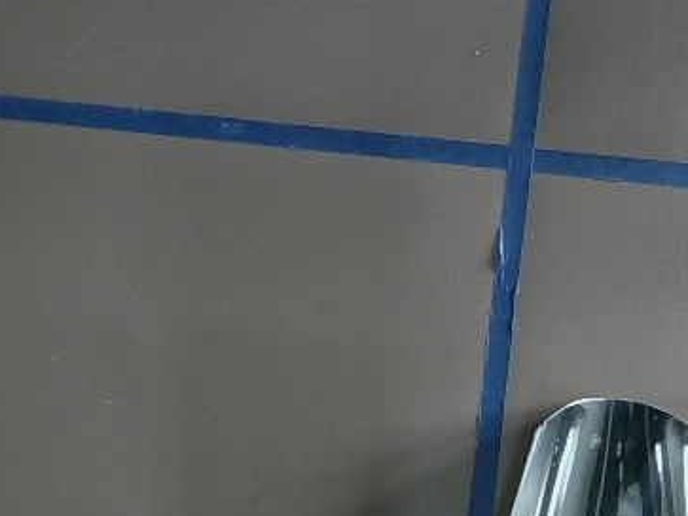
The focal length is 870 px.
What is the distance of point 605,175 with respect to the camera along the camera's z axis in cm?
34.3

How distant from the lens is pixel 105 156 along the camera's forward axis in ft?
1.24

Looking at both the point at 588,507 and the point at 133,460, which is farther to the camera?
the point at 133,460

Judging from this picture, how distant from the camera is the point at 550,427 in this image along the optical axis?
0.33m

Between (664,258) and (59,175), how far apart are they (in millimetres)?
250

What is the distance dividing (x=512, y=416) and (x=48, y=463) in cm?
19.1

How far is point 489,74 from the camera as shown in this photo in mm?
353

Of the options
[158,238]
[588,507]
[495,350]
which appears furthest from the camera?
[158,238]

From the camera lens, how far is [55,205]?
0.38 metres

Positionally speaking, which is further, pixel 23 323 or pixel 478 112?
pixel 23 323

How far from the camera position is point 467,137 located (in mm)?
353

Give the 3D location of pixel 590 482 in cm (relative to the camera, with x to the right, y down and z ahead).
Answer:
(9.3, 8.6, 32.2)

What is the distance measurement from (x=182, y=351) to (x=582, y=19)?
21.1 centimetres

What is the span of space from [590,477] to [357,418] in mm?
95

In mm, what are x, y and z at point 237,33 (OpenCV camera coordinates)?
(-43, -92, 370)

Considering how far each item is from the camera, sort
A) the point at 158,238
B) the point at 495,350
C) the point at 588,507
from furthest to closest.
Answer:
1. the point at 158,238
2. the point at 495,350
3. the point at 588,507

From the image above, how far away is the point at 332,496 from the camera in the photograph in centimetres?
35.3

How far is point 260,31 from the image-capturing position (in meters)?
0.37

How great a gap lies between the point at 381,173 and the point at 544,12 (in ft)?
0.30

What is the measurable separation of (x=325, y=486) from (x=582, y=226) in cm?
14.7

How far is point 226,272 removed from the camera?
0.36 metres

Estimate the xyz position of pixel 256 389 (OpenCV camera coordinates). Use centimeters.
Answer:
(-3.5, 5.4, 36.0)
